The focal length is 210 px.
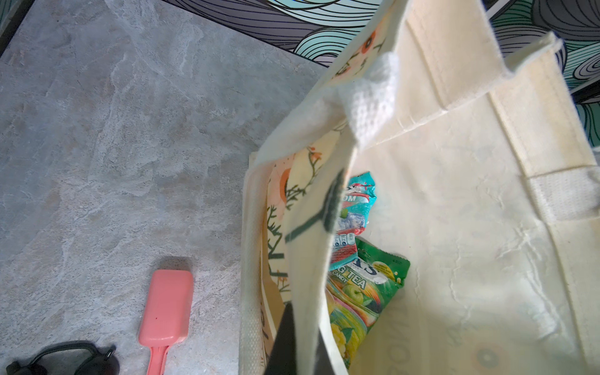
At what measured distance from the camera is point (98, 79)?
0.311m

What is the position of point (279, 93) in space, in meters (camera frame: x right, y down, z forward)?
(-0.033, -0.188, 0.428)

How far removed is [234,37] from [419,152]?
1.344 ft

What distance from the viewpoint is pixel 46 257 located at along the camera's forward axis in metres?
0.238

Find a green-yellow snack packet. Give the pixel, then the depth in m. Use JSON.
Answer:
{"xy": [363, 292], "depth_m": 0.238}

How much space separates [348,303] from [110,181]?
33.4 cm

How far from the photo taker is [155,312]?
23.6 centimetres

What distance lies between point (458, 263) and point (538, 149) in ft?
0.430

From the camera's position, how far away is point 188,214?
304 millimetres

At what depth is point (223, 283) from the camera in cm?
29.6

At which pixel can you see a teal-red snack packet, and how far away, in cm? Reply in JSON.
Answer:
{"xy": [354, 207], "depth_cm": 27.4}

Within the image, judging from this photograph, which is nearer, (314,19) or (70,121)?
(70,121)

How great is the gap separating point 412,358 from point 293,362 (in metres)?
0.229

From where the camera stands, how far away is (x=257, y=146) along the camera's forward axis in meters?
0.376

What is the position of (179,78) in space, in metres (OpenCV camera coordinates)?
(-0.197, -0.182, 0.358)

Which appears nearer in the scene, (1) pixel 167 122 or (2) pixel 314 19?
(1) pixel 167 122

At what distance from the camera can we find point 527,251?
0.684ft

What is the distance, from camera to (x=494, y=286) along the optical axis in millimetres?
223

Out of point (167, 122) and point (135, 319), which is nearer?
point (135, 319)
